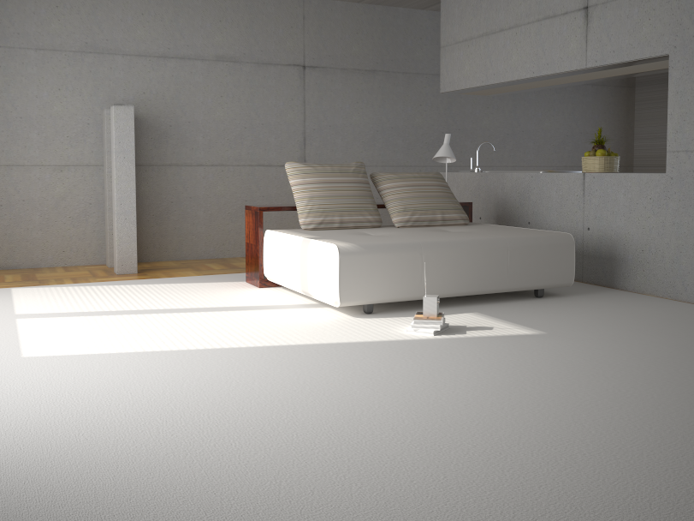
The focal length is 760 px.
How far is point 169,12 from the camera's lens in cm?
845

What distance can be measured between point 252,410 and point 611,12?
16.3ft

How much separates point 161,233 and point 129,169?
4.26 ft

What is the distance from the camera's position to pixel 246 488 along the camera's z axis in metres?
2.54

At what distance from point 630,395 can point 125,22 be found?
6871 mm

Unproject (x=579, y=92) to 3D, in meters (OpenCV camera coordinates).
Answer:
(3.45, -2.49, 11.03)

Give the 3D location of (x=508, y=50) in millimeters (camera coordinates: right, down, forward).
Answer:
(1688, -2192, 7755)

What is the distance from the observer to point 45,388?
12.1 ft

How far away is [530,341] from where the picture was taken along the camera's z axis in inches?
181

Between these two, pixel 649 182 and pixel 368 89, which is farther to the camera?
pixel 368 89

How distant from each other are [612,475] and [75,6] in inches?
294

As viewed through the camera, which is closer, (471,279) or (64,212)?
(471,279)

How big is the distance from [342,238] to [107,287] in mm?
2374

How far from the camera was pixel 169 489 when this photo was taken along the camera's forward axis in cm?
253

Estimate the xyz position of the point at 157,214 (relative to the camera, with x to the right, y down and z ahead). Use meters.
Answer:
(-2.15, -0.52, 8.65)

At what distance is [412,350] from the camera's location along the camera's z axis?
4411 mm

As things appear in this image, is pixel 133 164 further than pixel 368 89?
No

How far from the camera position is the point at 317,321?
17.2 ft

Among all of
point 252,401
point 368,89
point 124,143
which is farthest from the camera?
point 368,89

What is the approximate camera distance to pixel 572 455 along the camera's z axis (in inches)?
110

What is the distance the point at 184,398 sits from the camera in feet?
11.6

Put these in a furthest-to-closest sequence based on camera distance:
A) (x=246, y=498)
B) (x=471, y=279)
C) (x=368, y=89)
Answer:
(x=368, y=89), (x=471, y=279), (x=246, y=498)

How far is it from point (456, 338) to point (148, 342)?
1.88 m
